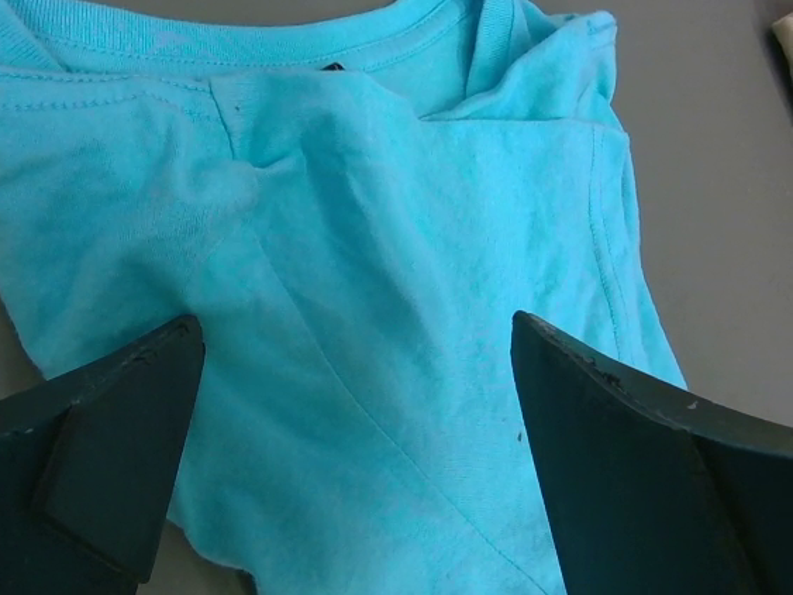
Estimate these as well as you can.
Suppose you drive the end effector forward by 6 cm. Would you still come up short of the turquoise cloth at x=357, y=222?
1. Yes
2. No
2
